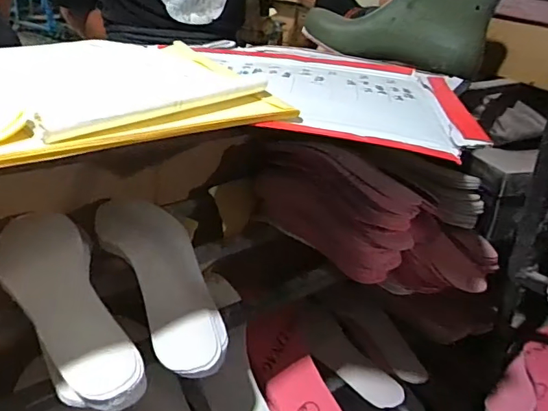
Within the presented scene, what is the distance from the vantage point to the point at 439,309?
82.1 cm

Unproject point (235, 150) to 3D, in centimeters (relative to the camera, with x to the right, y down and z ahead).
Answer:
(-5.6, -8.1, 70.3)

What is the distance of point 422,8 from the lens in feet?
2.08

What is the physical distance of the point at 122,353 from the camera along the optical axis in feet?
1.33

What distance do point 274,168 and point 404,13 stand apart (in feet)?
0.92

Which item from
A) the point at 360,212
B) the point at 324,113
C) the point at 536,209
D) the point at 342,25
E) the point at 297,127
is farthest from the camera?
the point at 342,25

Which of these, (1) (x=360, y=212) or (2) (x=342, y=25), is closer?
(1) (x=360, y=212)

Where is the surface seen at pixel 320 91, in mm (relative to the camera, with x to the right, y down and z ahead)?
(46, -115, 479)

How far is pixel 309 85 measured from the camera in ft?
1.60

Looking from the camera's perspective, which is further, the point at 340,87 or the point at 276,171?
the point at 276,171

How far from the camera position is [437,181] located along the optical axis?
64.1 cm

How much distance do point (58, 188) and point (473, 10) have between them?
0.57 meters

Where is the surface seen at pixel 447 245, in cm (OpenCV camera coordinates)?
(20.4, 4.5, 58.5)

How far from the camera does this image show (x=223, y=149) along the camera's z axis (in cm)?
68.8

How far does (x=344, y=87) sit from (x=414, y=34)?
0.22m

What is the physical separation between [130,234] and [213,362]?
0.19 meters

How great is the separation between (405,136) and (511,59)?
1.259 ft

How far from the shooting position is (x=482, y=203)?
63.5 centimetres

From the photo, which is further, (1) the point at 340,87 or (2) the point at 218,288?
(2) the point at 218,288

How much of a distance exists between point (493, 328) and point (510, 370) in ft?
0.31

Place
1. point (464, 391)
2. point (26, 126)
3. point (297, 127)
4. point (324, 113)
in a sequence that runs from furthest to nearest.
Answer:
point (464, 391)
point (324, 113)
point (297, 127)
point (26, 126)

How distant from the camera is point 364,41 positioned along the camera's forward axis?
67.8 centimetres

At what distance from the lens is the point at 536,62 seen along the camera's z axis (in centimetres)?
66.2
